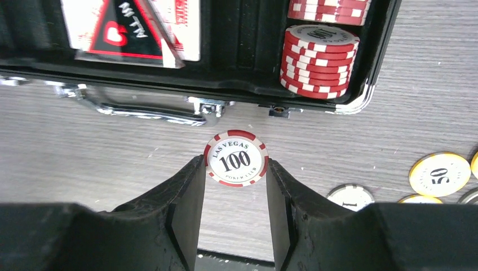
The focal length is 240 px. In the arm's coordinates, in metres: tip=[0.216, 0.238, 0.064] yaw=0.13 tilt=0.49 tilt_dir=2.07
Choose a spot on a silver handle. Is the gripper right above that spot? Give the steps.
Silver handle: pixel (206, 114)
Where the gripper would land: (235, 163)
Gap right in the image ~ -0.025 m
Gap up in the image ~ 0.021 m
Image right, in the arm's axes = (cos(yaw), sin(yaw)) = (cos(0.13), sin(0.13)) = (0.992, 0.130)
Image up, in the arm's axes = (-sin(yaw), cos(yaw)) = (-0.130, 0.992)
Move = gap right * image right + gap up * image up = -0.025 * (0.992, 0.130) + 0.021 * (-0.130, 0.992) = (-0.028, 0.018) m
Target = tip + move = (0.216, 0.238) + (-0.028, 0.018) = (0.188, 0.256) m
Distance to move = sqrt((-0.028)**2 + 0.018**2) = 0.033 m
Lined up (within 0.02 m)? 0.033 >= 0.02, so no
